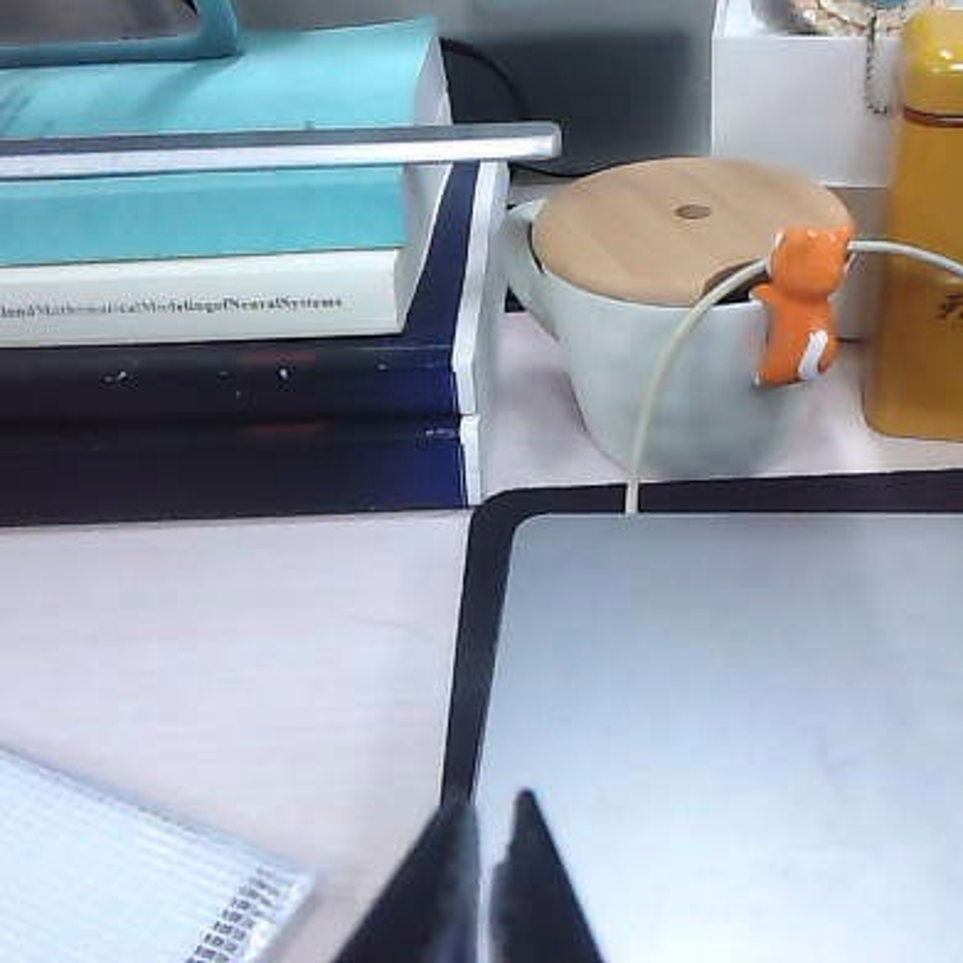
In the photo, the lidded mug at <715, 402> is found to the right of the gripper.
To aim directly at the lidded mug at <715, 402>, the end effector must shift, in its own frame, down.
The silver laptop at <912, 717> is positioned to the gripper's right.
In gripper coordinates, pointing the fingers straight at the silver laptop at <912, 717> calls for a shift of 3.0 inches right and 4.6 inches down.
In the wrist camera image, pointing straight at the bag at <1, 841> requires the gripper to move down.
